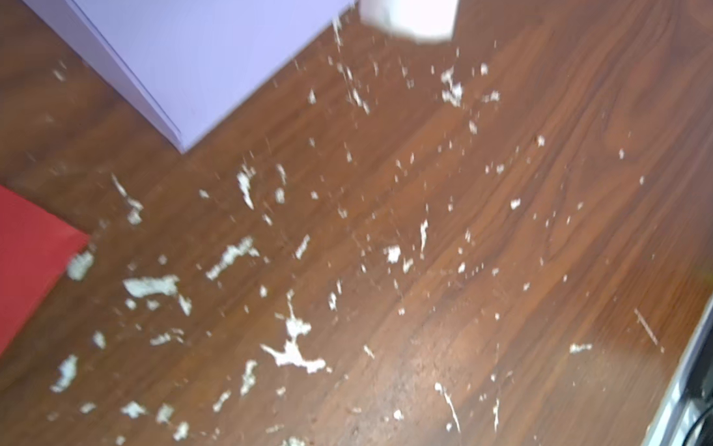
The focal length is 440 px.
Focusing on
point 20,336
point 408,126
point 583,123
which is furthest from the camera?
point 583,123

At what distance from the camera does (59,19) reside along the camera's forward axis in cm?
17.3

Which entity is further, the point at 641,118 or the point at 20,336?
the point at 641,118

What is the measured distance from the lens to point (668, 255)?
27.8cm

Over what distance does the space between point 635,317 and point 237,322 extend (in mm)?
240

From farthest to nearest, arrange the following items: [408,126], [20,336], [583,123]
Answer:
1. [583,123]
2. [408,126]
3. [20,336]

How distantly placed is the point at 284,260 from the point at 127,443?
80mm

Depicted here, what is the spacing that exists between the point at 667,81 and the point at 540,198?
0.160 m

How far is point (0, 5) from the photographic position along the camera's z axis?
0.561 ft

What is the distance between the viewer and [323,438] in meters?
0.191

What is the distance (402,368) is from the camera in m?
0.205

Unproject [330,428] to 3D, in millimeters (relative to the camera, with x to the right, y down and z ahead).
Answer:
(-9, 82, 192)

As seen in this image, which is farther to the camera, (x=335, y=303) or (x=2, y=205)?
(x=335, y=303)

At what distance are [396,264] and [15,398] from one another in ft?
0.465

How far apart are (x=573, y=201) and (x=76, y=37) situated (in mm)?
250

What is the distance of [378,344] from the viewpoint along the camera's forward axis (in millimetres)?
203

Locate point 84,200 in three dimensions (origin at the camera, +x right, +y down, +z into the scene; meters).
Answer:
(-0.094, -0.008, 0.173)

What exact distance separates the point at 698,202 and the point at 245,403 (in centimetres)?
33.1

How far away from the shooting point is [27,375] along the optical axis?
16.3 cm

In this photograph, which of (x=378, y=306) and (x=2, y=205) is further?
(x=378, y=306)

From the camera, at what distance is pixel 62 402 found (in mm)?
165

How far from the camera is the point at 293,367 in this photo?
19.0 centimetres

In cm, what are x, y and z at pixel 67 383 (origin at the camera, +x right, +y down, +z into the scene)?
(-9.5, 5.1, 16.6)
